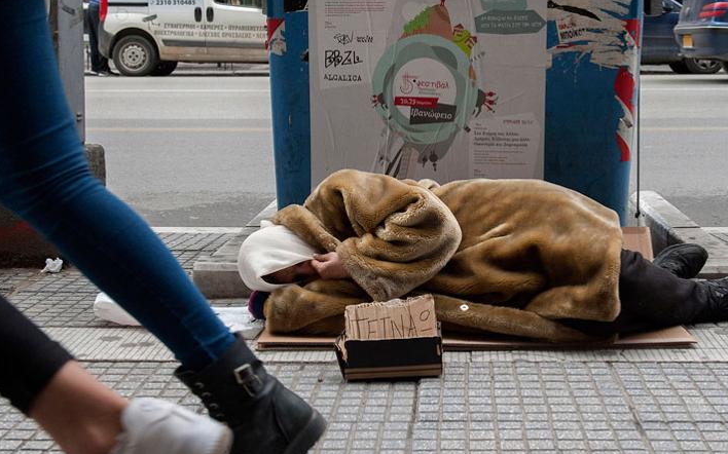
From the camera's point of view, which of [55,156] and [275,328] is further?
[275,328]

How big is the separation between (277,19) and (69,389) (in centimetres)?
300

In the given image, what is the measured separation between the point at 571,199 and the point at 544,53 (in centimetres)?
80

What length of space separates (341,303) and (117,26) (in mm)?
15681

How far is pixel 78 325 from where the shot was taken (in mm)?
4195

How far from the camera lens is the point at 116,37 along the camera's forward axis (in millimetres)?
18860

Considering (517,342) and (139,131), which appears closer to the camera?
(517,342)

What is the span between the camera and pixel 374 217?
151 inches

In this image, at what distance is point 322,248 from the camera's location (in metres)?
3.90

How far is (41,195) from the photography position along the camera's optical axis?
210cm

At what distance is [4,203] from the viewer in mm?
2139

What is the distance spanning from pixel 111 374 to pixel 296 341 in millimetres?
586

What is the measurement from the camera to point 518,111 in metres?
4.59

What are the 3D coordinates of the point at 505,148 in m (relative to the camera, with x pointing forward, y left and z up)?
(4.60, -0.52, 0.29)

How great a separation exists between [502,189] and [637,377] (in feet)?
2.83

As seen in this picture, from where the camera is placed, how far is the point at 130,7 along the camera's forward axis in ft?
61.7

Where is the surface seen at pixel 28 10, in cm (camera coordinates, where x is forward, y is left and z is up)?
(211, 56, 36)

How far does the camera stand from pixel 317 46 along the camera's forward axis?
4.60 m

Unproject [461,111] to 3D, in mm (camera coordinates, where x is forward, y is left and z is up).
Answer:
(4571, -354, 422)

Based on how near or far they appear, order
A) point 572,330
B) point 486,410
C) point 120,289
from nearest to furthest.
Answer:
point 120,289 < point 486,410 < point 572,330

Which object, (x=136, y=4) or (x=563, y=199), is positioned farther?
(x=136, y=4)

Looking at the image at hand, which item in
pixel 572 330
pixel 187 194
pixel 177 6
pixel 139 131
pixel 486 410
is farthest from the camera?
pixel 177 6

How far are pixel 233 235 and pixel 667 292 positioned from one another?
7.56 ft
